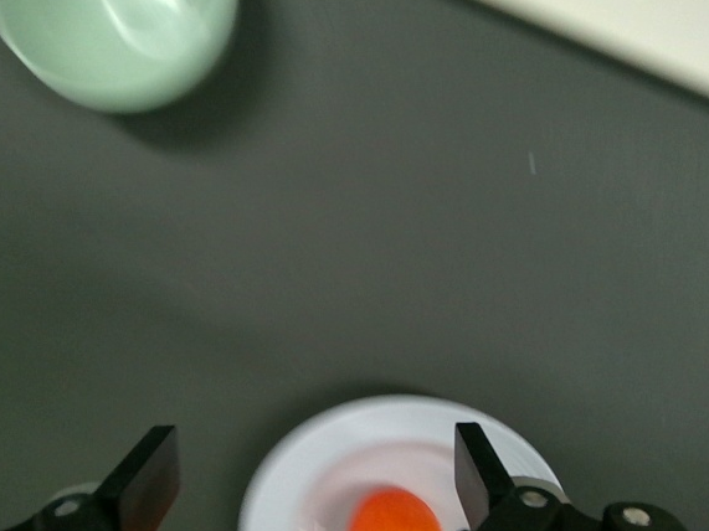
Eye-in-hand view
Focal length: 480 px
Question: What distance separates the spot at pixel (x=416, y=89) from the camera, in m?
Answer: 0.30 m

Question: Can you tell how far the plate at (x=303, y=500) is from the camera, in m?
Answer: 0.32 m

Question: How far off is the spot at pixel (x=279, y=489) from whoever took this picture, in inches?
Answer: 12 in

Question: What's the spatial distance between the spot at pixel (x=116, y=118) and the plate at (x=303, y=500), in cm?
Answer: 28 cm

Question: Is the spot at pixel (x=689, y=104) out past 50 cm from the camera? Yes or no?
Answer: No

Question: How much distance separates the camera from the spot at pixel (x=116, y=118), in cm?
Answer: 31 cm

